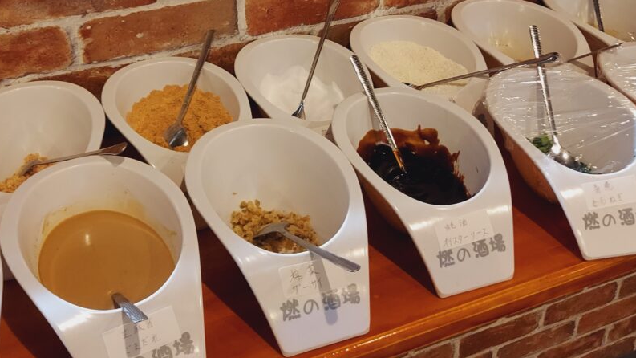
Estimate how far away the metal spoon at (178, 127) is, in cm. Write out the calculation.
Opposite edges: (208, 30), (179, 148)
Physical span across the view ≈ 12.7 cm
Apparent span = √((208 - 179)² + (148 - 30)²) = 122 px
Focal length ≈ 740 px
Depth = focal length · physical span / apparent span = 740 · 12.7 / 122 = 77.0 cm
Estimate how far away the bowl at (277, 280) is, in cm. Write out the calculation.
Opposite edges: (233, 122), (362, 335)
Physical span across the view ≈ 20.9 cm
Apparent span = √((362 - 233)² + (335 - 122)²) = 249 px
Depth = focal length · physical span / apparent span = 740 · 20.9 / 249 = 62.1 cm
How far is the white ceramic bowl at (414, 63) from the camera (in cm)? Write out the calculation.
Opposite edges: (349, 37), (487, 81)
Physical span across the view ≈ 17.3 cm
Apparent span = √((487 - 349)² + (81 - 37)²) = 145 px
Depth = focal length · physical span / apparent span = 740 · 17.3 / 145 = 88.3 cm
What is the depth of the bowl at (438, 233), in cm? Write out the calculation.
Opposite edges: (381, 88), (503, 282)
Physical span across the view ≈ 20.7 cm
Apparent span = √((503 - 381)² + (282 - 88)²) = 229 px
Depth = focal length · physical span / apparent span = 740 · 20.7 / 229 = 66.9 cm
